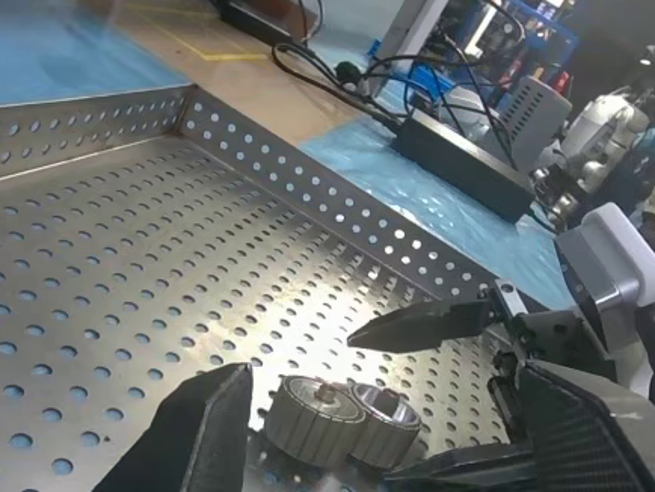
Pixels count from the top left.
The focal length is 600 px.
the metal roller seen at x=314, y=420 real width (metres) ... 0.036
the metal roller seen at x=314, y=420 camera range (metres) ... 0.223
